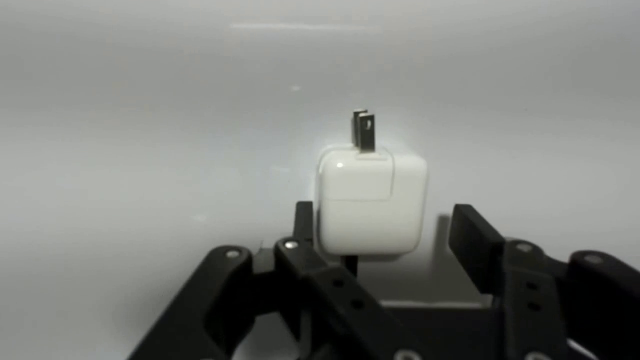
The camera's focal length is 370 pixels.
the white plug at (372, 179) - width ... 4.8 cm
